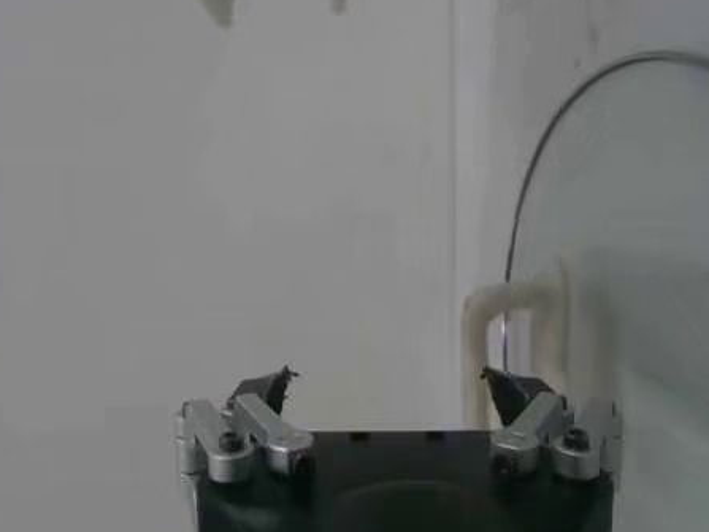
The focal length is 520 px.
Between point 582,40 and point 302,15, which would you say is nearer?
point 582,40

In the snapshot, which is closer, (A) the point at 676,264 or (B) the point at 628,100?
(A) the point at 676,264

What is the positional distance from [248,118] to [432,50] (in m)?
0.207

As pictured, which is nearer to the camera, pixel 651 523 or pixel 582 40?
pixel 651 523

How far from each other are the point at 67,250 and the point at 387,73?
0.383 meters

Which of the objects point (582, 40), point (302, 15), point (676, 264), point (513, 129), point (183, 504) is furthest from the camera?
point (183, 504)

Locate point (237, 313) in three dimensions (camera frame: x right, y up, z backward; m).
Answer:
(-0.127, -0.051, -0.567)

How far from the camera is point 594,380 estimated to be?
275 millimetres

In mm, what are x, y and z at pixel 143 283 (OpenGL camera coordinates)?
(-224, -18, -557)

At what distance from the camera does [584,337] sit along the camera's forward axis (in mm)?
285

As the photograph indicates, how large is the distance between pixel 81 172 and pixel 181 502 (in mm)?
375

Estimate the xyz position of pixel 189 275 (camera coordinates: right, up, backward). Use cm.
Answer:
(-17.6, -1.0, -55.9)

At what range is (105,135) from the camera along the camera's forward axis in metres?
0.535

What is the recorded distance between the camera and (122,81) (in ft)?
1.739

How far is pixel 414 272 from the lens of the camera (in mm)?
577

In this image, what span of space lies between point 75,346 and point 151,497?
0.618 feet

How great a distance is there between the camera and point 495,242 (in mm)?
432

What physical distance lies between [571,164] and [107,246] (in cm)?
46.3

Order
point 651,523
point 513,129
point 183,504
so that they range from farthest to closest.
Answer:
point 183,504
point 513,129
point 651,523

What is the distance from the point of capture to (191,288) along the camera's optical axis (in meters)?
0.561

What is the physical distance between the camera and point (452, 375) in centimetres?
59.7

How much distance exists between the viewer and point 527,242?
364 mm

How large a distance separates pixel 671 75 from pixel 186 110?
457 mm
